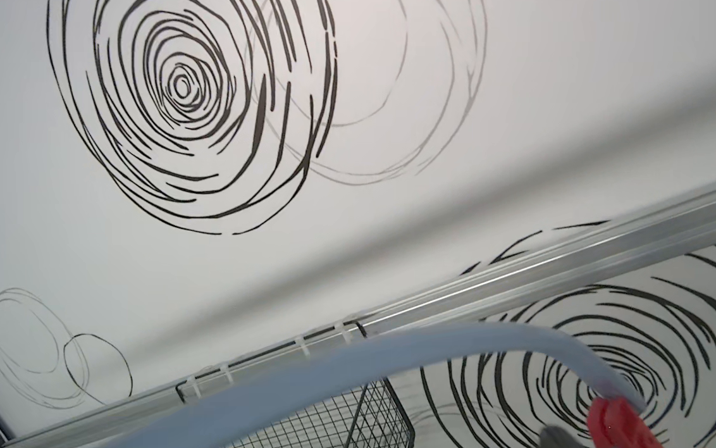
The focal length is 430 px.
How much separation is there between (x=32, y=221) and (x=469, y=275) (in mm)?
535

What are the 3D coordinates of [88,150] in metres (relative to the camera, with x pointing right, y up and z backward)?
(-0.299, 0.077, -0.465)

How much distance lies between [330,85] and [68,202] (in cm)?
36.2

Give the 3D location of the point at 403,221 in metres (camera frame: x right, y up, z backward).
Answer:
(0.042, 0.003, -0.392)

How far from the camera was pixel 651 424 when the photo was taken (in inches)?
16.09

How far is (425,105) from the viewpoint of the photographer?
34.6 centimetres

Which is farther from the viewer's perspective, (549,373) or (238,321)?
(238,321)

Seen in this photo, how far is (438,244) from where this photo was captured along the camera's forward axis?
392 millimetres

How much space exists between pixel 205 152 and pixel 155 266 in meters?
0.16

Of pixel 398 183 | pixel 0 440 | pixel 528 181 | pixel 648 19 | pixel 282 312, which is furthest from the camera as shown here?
pixel 0 440

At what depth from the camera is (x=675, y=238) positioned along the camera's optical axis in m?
0.31

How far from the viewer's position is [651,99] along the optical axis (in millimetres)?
301

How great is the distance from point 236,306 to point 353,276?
15.1 cm

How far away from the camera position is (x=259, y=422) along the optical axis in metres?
0.09

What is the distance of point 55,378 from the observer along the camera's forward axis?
647mm

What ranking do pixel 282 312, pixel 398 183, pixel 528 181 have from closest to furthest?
pixel 528 181 < pixel 398 183 < pixel 282 312

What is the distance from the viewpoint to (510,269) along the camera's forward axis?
1.174 ft

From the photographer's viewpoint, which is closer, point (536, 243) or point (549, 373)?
point (536, 243)

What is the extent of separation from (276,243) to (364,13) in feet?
0.74

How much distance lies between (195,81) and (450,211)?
0.865 ft

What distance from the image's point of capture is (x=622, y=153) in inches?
12.64

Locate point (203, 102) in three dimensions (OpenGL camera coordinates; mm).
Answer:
(-148, 109, -401)

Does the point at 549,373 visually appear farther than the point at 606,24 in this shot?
Yes
